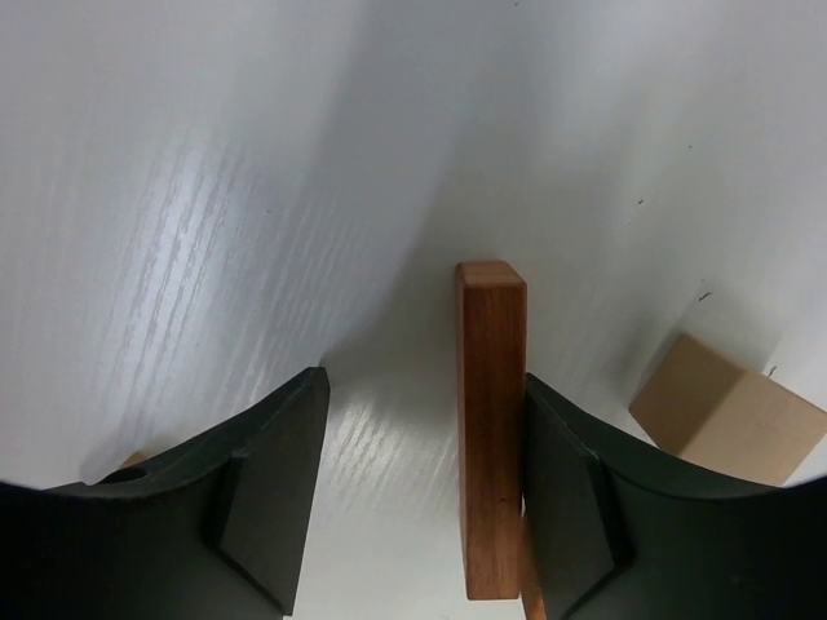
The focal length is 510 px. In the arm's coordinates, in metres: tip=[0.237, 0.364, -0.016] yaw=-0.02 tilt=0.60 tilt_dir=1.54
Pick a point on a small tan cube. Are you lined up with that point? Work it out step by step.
Small tan cube: pixel (711, 412)
Where the gripper would land, going straight down: (413, 388)
Error right in the image ≈ 0.072 m
Error up in the image ≈ 0.004 m
Image right, in the arm's axes = (cos(yaw), sin(yaw)) = (cos(-0.02), sin(-0.02)) = (1.000, -0.020)
Image up, in the arm's axes = (-sin(yaw), cos(yaw)) = (0.020, 1.000)
Move = error right * image right + error up * image up = 0.072 * (1.000, -0.020) + 0.004 * (0.020, 1.000) = (0.072, 0.003) m
New position = tip + move = (0.237, 0.364) + (0.072, 0.003) = (0.309, 0.367) m
Length of the move = sqrt(0.072^2 + 0.003^2) = 0.072 m
Lined up (within 0.02 m)? 0.072 >= 0.02, so no
